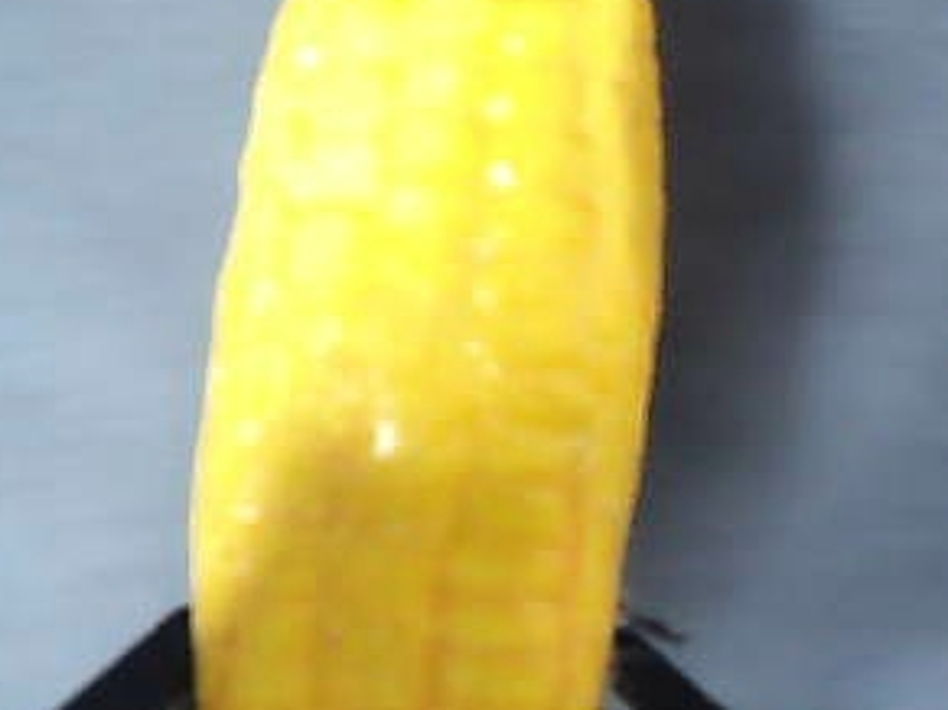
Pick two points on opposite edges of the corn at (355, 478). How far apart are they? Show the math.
Real size ≈ 3.2 cm
Edge pixels: (196, 468), (635, 496)
Apparent size = √((635 - 196)² + (496 - 468)²) = 440 px
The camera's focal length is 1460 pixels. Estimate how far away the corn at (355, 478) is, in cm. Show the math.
Depth = focal length × real size / apparent size = 1460 × 3.2 / 440 = 10.6 cm
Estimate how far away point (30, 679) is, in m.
0.165
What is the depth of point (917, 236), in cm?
13.7
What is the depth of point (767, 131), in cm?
13.9
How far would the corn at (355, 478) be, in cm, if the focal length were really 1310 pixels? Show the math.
Depth = focal length × real size / apparent size = 1310 × 3.2 / 440 = 9.5 cm
